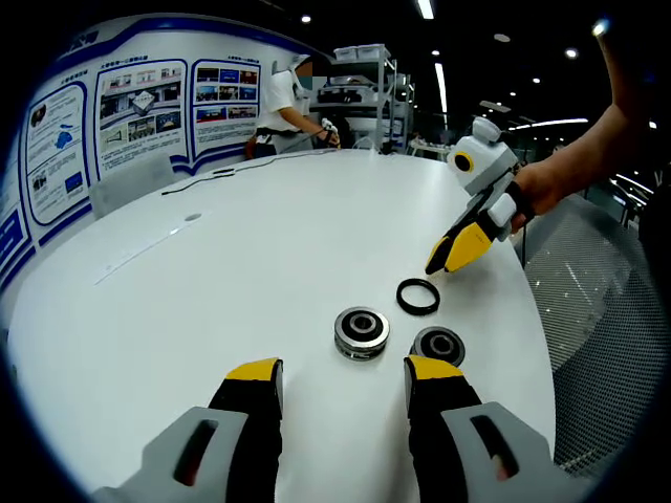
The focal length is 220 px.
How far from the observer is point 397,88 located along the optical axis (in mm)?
2553

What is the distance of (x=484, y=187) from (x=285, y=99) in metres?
1.368

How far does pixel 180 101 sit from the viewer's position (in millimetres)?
1238

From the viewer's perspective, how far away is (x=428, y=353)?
135 millimetres

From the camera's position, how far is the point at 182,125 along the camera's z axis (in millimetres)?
1395

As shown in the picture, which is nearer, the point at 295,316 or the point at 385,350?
the point at 385,350

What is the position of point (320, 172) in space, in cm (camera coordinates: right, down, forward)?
(-6.9, -29.0, 72.0)

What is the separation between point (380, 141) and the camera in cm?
211.0

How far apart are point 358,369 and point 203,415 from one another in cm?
11.6

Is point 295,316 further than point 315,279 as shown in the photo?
No

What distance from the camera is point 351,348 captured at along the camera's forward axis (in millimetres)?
147

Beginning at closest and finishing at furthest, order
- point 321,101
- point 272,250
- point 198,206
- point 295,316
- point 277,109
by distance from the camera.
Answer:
point 295,316, point 272,250, point 198,206, point 277,109, point 321,101

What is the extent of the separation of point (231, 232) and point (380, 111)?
2187 millimetres

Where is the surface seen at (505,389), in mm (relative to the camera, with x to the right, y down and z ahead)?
(131, 105, 116)

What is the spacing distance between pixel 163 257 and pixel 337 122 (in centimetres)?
271.7

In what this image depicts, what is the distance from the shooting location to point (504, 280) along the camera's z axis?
9.30 inches

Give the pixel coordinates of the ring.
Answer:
(418, 297)

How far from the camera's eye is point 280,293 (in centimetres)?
21.2
